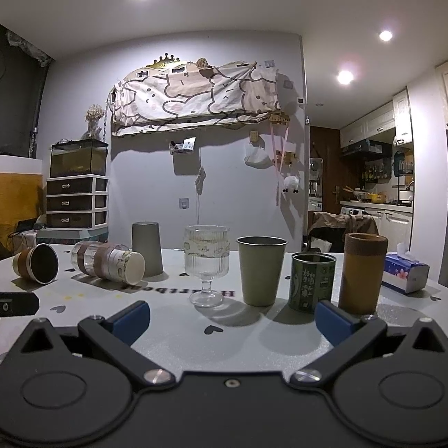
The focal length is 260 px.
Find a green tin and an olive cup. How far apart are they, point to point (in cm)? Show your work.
Green tin: pixel (312, 281), depth ≈ 37.2 cm
Olive cup: pixel (261, 271), depth ≈ 39.6 cm
Difference across the image ≈ 7.6 cm
Depth difference = 39.6 - 37.2 = 2.4 cm
Distance = √(difference across the image² + depth difference²) = √(7.6² + 2.4²) = 8.0 cm
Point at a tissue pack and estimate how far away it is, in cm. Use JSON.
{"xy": [406, 272], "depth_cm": 41.9}
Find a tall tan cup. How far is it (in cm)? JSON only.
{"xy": [363, 272], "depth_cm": 35.5}
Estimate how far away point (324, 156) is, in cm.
333.7
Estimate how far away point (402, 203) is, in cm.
193.2
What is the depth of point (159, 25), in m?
1.119
